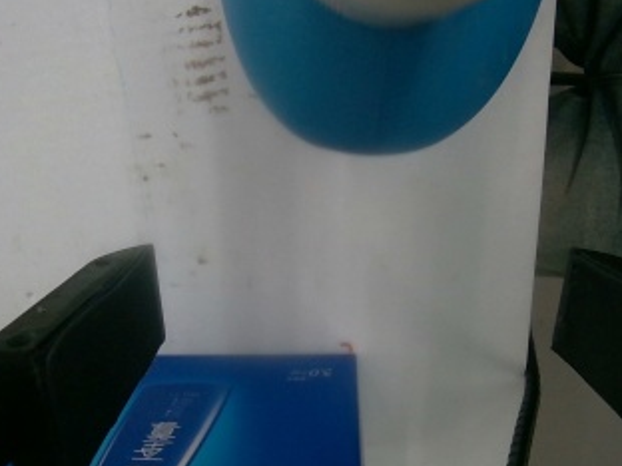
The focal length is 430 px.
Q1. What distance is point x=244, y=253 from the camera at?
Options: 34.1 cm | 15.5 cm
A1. 34.1 cm

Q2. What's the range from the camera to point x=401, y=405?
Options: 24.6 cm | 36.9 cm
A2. 36.9 cm

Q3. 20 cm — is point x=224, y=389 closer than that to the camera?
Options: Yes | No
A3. No

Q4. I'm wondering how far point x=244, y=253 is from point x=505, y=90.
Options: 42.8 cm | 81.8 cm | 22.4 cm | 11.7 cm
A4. 22.4 cm

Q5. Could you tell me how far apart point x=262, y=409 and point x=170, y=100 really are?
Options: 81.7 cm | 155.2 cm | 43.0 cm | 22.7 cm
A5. 22.7 cm

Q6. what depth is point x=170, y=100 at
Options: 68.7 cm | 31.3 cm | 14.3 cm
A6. 31.3 cm

